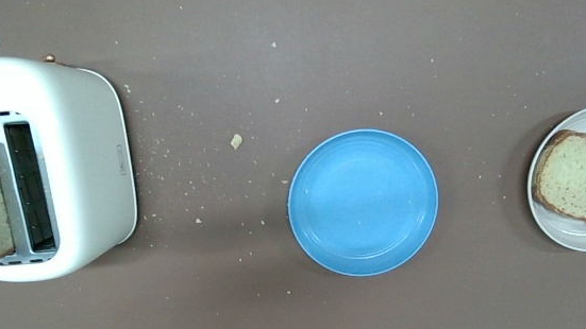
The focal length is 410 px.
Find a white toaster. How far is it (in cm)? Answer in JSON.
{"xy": [52, 119], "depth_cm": 38.8}
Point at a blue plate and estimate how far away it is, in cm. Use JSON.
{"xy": [364, 193], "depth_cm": 56.1}
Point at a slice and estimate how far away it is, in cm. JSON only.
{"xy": [579, 177], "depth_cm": 54.0}
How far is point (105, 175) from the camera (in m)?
0.463
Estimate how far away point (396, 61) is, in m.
0.530
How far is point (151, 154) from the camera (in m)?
0.552
